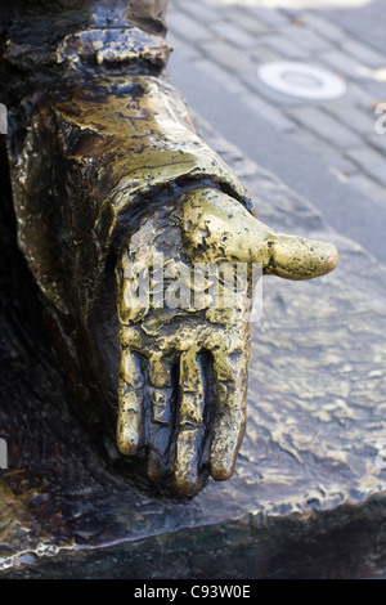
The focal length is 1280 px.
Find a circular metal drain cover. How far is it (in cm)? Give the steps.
Location: (301, 80)
Endpoints: (257, 70), (345, 90)
Size in pixels = sqrt((345 - 257)^2 + (90 - 70)^2) = 90 px
Real size: about 25.0 cm
Distance from the camera = focal length * real size / size in pixels = 1280 * 25.0 / 90 = 355.6 cm
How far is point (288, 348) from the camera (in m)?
1.92
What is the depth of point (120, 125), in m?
1.49
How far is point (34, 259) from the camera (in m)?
1.57
